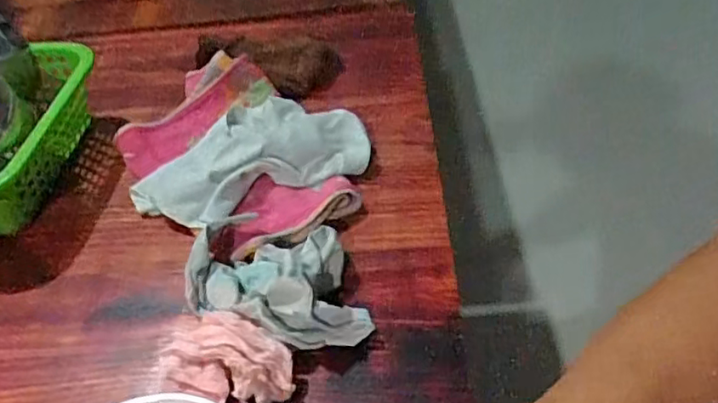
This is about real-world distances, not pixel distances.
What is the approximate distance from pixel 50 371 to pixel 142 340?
2.64 inches

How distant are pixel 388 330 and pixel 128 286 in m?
0.216

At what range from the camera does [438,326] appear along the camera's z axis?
1.519 feet

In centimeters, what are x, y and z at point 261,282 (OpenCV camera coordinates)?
(-6.9, 5.8, 44.5)

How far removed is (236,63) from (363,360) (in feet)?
1.095

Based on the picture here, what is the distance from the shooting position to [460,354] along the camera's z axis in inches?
17.58

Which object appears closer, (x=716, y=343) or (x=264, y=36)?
(x=716, y=343)

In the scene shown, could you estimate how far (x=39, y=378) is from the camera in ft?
1.495

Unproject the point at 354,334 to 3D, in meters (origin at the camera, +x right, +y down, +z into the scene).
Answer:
(-0.003, 0.095, 0.445)

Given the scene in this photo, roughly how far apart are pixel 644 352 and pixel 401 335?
0.199 meters

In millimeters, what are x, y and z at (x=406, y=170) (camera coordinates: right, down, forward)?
(43, -28, 572)

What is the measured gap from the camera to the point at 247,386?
1.353ft

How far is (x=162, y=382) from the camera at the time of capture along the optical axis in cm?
42.5

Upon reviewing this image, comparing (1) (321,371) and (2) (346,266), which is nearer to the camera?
(1) (321,371)

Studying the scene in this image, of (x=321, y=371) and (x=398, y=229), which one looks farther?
(x=398, y=229)

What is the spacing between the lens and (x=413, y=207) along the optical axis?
54.5 centimetres

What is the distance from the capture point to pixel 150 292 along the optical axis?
50.2 centimetres

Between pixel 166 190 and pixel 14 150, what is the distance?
0.133 m

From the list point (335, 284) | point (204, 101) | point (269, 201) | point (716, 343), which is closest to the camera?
point (716, 343)

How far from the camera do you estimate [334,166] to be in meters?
0.565

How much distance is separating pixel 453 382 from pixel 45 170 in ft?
1.290

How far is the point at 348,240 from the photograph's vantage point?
517mm

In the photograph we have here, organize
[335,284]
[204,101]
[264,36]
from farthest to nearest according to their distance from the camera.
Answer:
[264,36]
[204,101]
[335,284]
